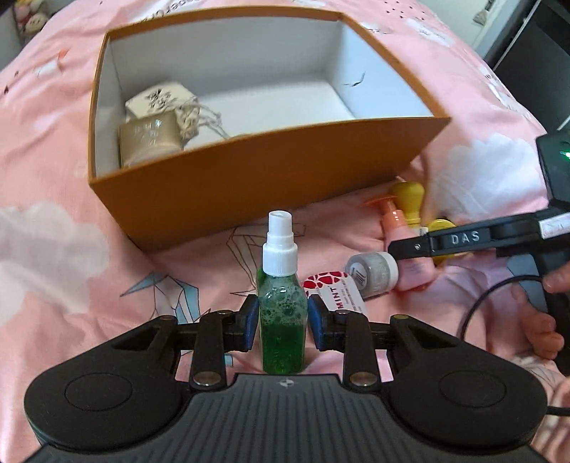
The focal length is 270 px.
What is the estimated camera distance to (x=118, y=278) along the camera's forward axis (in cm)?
15.8

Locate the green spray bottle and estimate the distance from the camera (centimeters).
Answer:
[282, 306], 13.5 centimeters

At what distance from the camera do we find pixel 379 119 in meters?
0.166

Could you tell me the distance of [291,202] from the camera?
0.239 meters

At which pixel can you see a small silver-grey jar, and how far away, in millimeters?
(374, 272), 217 millimeters

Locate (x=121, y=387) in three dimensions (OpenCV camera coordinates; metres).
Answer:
(-0.041, 0.037, 0.049)

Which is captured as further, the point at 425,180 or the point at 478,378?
the point at 425,180

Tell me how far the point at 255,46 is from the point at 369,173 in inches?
8.44

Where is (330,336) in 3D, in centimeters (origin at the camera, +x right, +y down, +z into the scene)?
(1.7, 3.8, 9.9)

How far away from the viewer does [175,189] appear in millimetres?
148

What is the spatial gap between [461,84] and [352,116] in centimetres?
16.5

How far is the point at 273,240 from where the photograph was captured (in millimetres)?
146

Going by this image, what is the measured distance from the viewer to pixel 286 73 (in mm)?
332

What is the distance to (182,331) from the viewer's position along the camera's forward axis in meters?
0.091

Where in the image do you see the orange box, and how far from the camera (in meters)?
(249,178), 0.174 meters

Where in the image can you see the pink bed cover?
[53, 150]

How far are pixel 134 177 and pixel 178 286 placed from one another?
0.372 ft

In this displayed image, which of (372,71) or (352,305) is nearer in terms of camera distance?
(352,305)

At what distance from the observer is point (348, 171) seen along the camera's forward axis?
22.2 centimetres

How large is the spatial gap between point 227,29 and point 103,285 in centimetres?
28.8

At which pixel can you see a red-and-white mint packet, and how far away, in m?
(337, 289), 0.216 m
